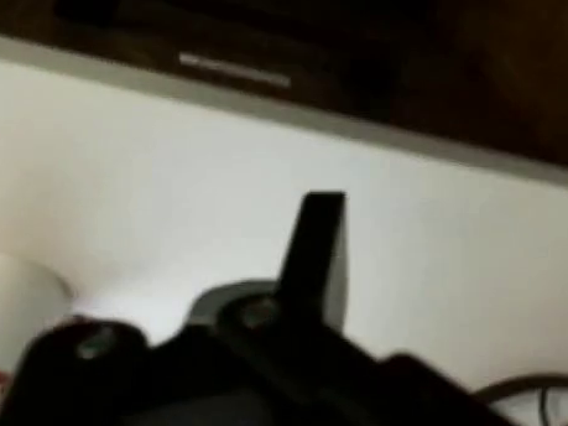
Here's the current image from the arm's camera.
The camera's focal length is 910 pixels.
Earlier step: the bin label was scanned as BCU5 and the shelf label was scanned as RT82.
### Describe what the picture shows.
A blurry view shows a black gripper in front of a white surface, with a dark brown area along the top, a pale rounded object at the left edge and a dark curved shape at the lower right.

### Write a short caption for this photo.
A black robotic gripper hovers over a plain white surface.

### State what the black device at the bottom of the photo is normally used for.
It is a gripper, normally used for grasping and moving objects.

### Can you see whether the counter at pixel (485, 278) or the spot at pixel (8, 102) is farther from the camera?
The counter at pixel (485, 278)

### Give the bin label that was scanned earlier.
BCU5

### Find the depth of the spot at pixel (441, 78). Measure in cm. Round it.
72 centimeters

